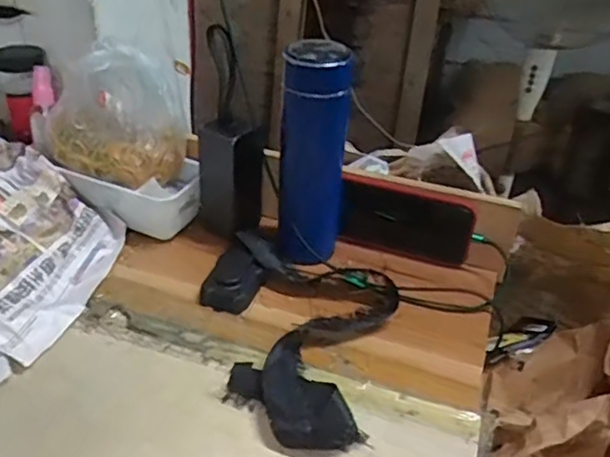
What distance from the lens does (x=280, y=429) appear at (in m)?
0.47

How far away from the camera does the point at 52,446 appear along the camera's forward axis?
467 mm

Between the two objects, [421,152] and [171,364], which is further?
[421,152]

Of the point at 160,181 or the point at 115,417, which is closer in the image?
the point at 115,417

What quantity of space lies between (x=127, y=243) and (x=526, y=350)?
0.44 metres

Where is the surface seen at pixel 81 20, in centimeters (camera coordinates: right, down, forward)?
(-24.5, -22.8, 66.1)

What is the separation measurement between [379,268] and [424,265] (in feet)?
0.16

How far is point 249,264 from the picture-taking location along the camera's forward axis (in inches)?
24.20

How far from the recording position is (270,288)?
616 millimetres

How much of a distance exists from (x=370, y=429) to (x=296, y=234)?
0.729ft

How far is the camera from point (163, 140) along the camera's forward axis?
2.097ft

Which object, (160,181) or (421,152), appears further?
(421,152)

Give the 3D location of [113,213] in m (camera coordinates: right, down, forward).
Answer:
(-0.210, -0.016, 0.663)

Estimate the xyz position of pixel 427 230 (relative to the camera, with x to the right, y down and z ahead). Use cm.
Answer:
(13.9, 0.2, 69.5)

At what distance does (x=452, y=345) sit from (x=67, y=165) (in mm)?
438

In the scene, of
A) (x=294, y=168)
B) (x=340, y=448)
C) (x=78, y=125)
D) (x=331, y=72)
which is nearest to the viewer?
(x=340, y=448)

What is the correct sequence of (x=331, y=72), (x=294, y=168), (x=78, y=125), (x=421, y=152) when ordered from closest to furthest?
(x=331, y=72) < (x=294, y=168) < (x=78, y=125) < (x=421, y=152)

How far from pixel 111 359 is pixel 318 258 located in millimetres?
230

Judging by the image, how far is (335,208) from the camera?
2.168ft

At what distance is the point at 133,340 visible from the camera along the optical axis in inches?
21.93

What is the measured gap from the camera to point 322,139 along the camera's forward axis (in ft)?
1.95

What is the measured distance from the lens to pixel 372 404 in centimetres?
50.6
